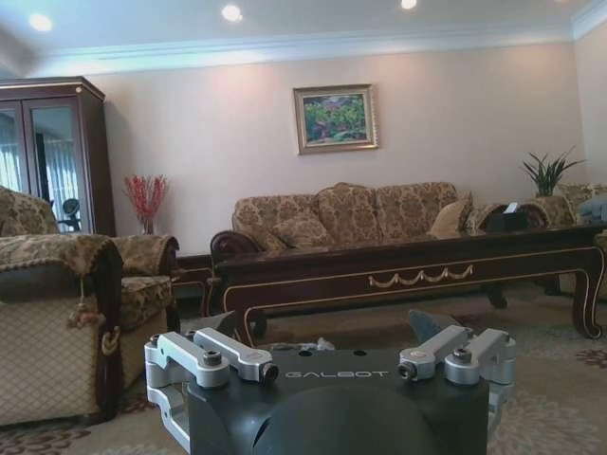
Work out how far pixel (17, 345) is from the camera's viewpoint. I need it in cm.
124.7 cm, roughly.
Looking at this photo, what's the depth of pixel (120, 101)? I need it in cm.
Pixel (120, 101) sits about 346.5 cm away.
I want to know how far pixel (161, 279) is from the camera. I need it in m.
1.857 m from the camera.
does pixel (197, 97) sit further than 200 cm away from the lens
yep
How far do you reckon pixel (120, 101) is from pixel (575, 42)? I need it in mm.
They're about 4553 mm apart.
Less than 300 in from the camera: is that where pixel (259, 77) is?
yep
